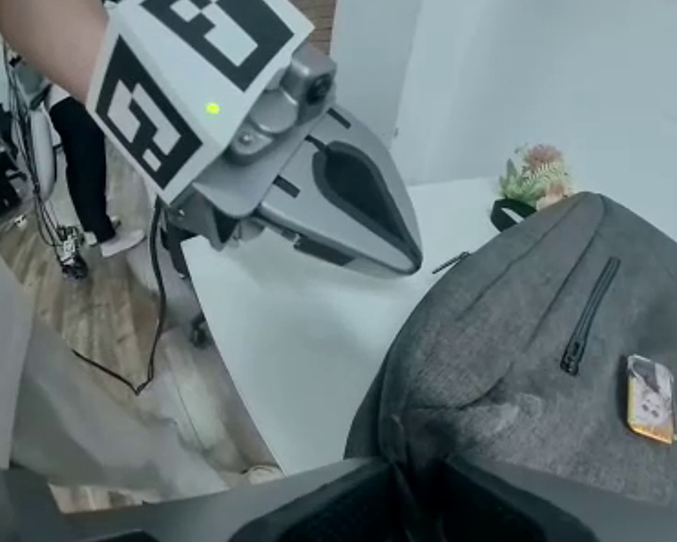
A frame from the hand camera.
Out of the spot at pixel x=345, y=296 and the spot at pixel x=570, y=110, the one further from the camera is the spot at pixel x=570, y=110.
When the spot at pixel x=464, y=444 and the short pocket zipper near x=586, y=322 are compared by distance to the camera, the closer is the spot at pixel x=464, y=444.
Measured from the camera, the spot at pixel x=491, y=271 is 15.7 centimetres away.
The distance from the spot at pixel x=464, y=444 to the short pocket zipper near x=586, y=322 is 15.9 centimetres.
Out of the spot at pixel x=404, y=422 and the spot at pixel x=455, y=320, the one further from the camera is the spot at pixel x=455, y=320.
